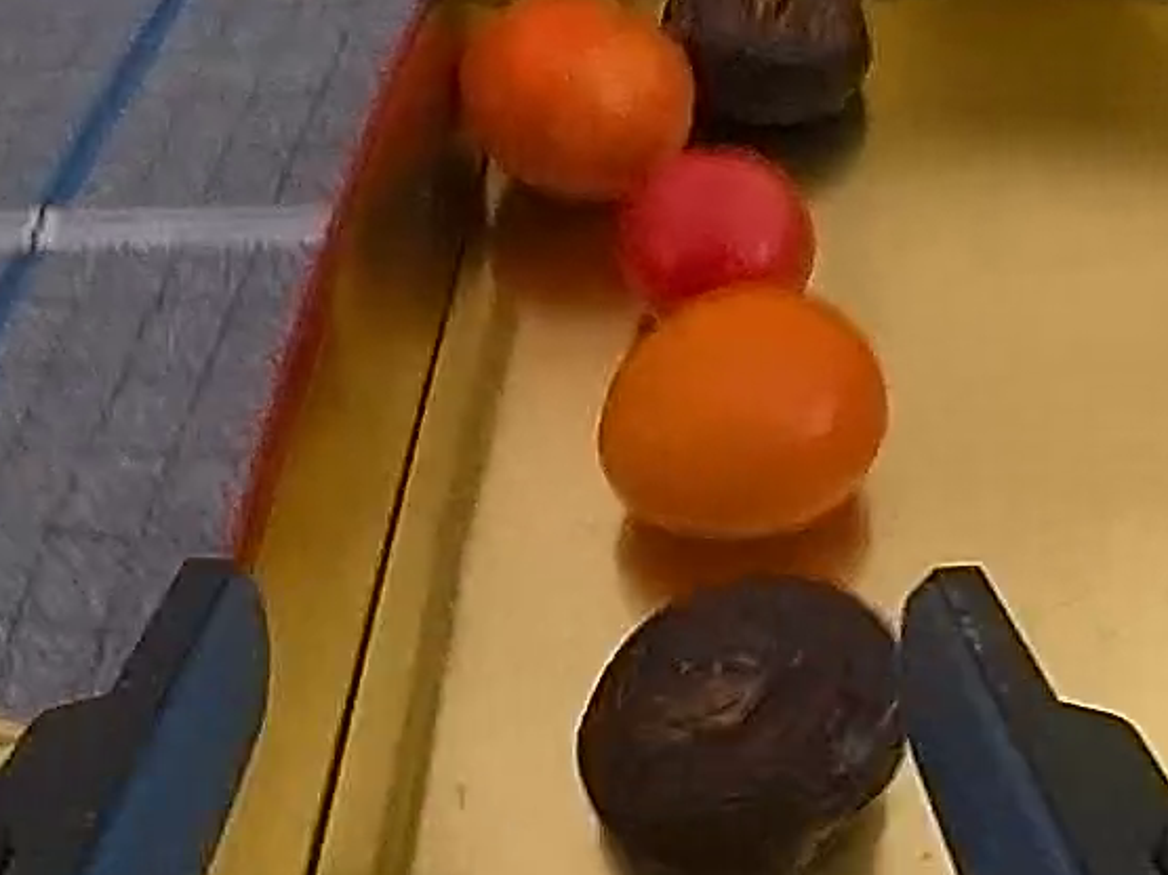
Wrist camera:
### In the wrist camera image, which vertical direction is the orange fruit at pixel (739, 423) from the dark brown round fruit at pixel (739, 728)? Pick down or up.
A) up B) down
A

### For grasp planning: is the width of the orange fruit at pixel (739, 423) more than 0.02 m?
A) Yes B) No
A

